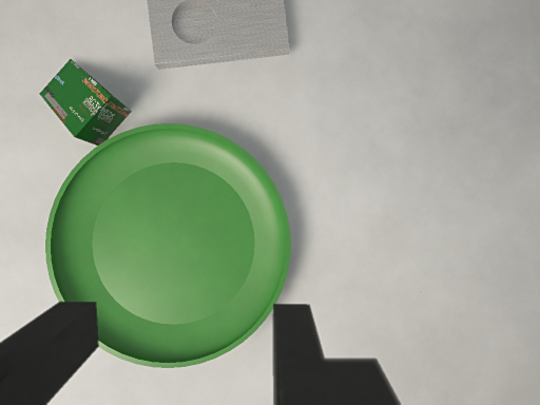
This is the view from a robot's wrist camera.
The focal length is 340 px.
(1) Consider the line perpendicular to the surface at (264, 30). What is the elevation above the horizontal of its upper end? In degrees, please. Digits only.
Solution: 90
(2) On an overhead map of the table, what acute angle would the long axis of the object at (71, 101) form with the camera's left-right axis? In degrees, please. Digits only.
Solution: 41
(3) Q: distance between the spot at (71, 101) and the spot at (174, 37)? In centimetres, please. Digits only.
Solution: 10.1
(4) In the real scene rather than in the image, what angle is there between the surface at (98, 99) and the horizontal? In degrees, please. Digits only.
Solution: 29
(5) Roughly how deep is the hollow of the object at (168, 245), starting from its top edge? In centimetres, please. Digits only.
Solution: 1.6
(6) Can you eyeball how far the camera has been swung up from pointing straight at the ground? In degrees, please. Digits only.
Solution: 1
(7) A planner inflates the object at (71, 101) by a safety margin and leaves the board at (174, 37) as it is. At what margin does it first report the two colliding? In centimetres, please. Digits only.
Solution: 4.4
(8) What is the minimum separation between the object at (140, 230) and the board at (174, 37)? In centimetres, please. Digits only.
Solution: 5.4
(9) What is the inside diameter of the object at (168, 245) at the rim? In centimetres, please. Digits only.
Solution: 19.5
